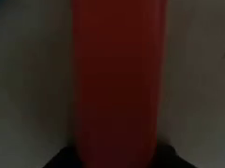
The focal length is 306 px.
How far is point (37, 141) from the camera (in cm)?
9.8
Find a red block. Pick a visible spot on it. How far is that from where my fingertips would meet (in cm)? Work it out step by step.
Where the fingertips would meet: at (113, 159), depth ≈ 10.9 cm
Red block: at (116, 78), depth ≈ 8.3 cm
Forward = object depth - fingertip depth = 8.3 - 10.9 = -2.6 cm
Right of the fingertips ≈ -0.2 cm
Down from the fingertips ≈ -2.6 cm
Straight-line distance = √(forward² + right² + down²) = √((-2.6)² + (-0.2)² + (-2.6)²) = 3.7 cm
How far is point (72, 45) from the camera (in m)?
0.09
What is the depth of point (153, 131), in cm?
9.1
